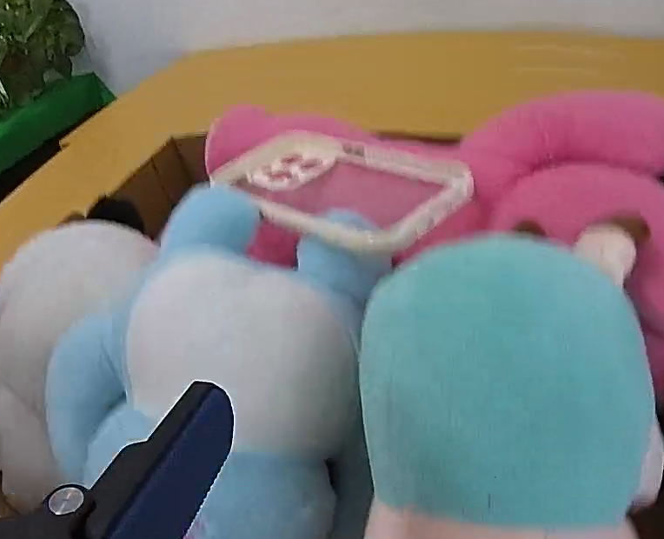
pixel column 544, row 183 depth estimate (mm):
247
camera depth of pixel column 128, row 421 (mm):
205
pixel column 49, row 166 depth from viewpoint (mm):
752
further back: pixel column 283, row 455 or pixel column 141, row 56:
pixel column 141, row 56
